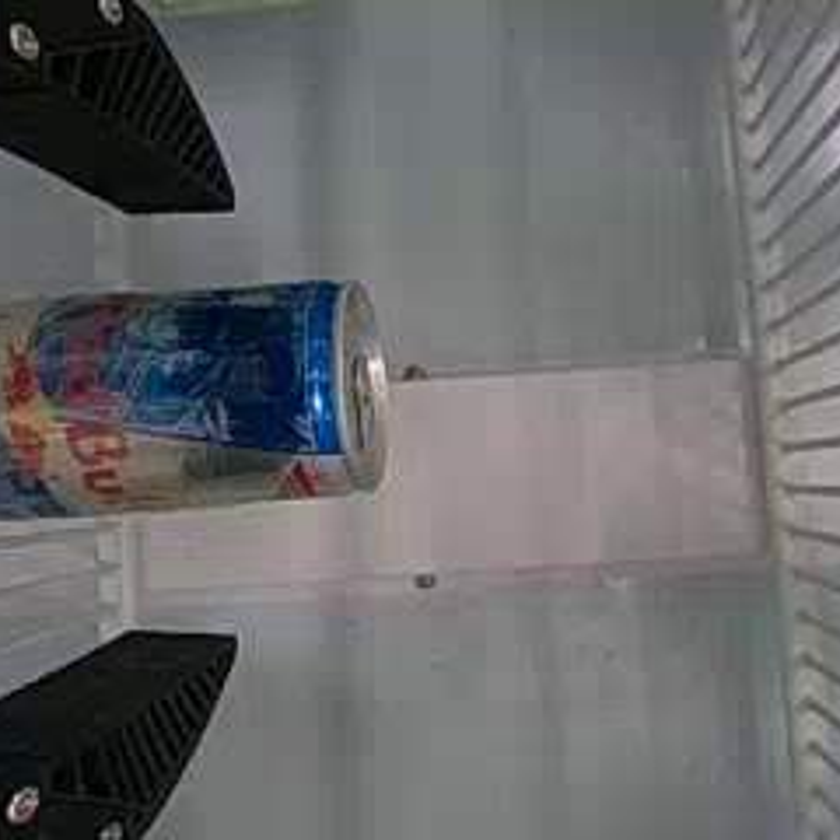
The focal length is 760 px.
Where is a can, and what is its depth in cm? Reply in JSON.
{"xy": [89, 404], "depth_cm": 16.0}
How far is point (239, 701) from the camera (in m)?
0.333
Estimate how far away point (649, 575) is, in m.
0.323
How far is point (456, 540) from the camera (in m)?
0.324
